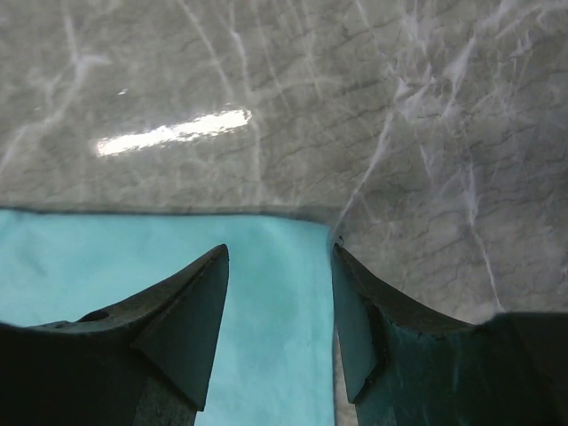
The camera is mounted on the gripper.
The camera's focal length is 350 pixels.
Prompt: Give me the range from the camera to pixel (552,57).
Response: 15.1 centimeters

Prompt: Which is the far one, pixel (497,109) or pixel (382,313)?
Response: Pixel (497,109)

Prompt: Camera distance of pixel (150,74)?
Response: 18.7 centimeters

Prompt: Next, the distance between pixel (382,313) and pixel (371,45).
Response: 13.3 centimeters

